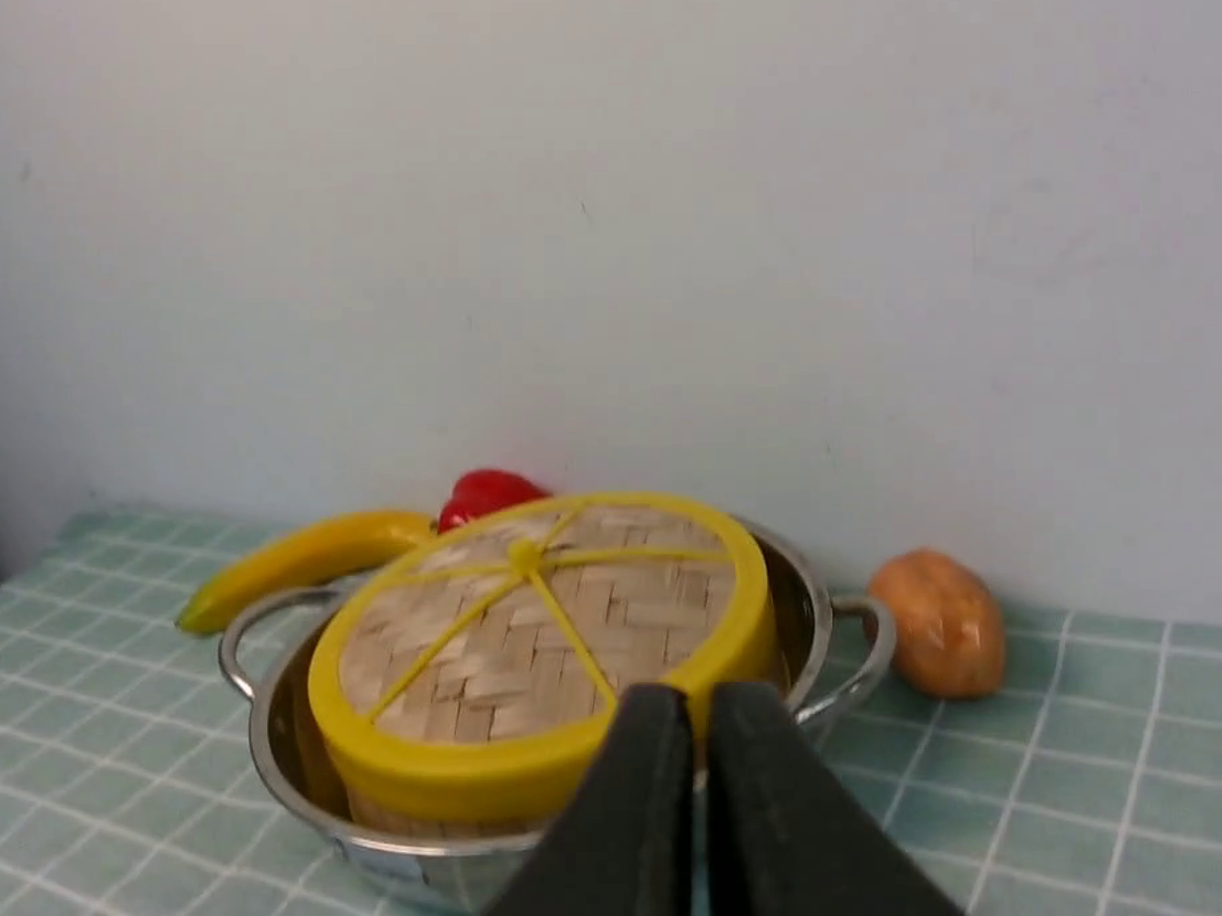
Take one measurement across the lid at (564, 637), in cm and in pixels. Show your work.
Physical size ≈ 21.8 cm
Edges: (336, 760), (752, 537)
Size in pixels = √((752 − 336)² + (760 − 537)²) = 472 px
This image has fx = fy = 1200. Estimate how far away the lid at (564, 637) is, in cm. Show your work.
Depth = focal length × physical size / size in pixels = 1200 × 21.8 / 472 = 55.4 cm
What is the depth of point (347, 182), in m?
0.750
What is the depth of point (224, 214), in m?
0.811
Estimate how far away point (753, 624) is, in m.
0.532
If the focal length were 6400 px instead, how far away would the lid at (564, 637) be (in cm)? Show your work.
Depth = focal length × physical size / size in pixels = 6400 × 21.8 / 472 = 295.6 cm
